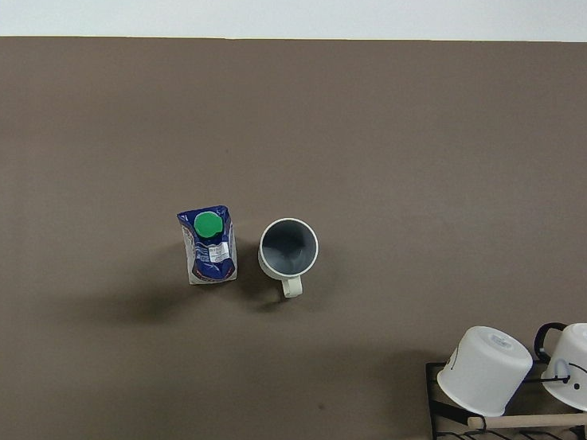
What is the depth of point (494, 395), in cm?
70.0
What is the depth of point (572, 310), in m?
0.845
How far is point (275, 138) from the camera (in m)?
0.880
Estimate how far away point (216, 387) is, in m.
0.838
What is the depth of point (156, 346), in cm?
84.4
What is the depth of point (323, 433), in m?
0.830
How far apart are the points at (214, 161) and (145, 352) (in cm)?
32.1
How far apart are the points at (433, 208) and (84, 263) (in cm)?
56.1
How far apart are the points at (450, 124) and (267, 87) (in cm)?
30.2
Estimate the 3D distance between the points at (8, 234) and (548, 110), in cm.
88.8
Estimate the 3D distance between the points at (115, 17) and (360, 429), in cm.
77.2
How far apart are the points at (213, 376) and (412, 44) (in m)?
0.627
